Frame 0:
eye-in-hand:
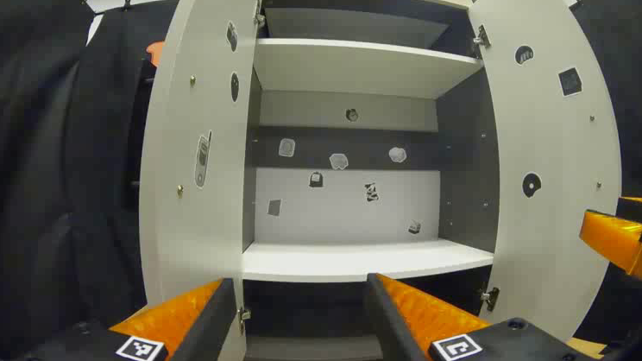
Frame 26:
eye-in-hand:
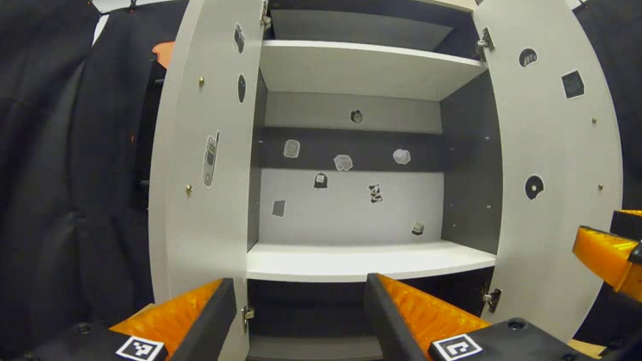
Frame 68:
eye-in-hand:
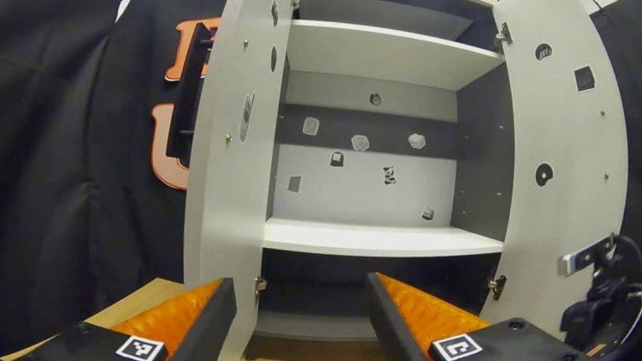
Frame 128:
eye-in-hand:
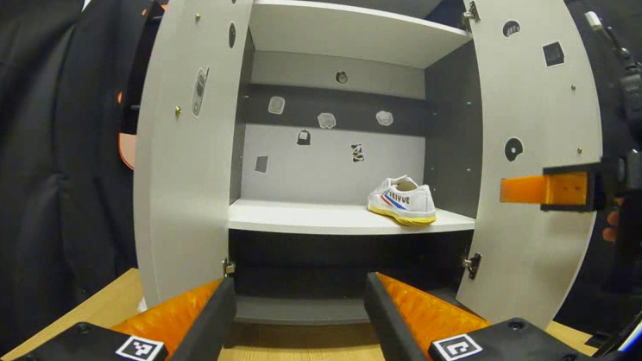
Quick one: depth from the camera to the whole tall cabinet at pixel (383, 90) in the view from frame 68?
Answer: 66 centimeters
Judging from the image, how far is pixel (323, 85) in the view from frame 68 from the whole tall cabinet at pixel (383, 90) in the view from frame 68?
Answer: 16 centimeters
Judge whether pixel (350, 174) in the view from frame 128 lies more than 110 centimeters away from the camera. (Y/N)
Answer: N
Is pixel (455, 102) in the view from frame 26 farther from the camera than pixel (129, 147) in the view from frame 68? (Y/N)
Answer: N
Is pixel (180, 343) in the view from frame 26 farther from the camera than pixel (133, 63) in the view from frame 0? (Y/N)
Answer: N
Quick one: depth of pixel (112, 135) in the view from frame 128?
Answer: 71 centimeters
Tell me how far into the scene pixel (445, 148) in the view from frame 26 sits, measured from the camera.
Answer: 69 centimeters
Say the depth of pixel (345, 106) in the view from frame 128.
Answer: 67 centimeters
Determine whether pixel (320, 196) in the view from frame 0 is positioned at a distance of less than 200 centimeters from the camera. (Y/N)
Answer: Y
